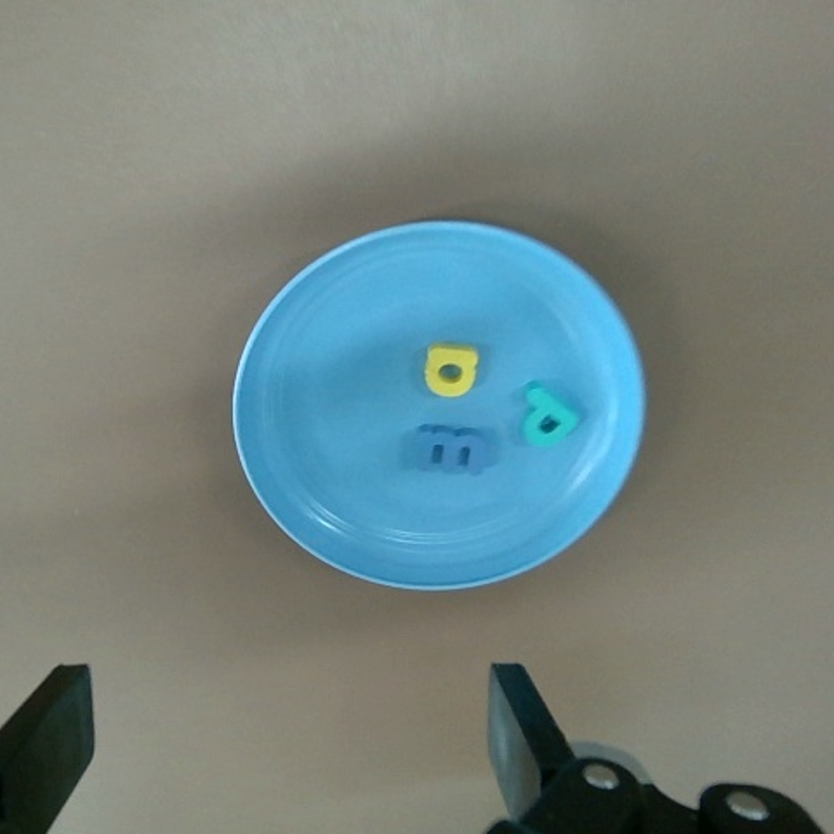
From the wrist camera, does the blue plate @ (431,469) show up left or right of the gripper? right
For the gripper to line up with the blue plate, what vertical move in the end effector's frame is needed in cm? up by 2.1
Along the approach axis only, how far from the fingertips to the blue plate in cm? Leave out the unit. 19.5
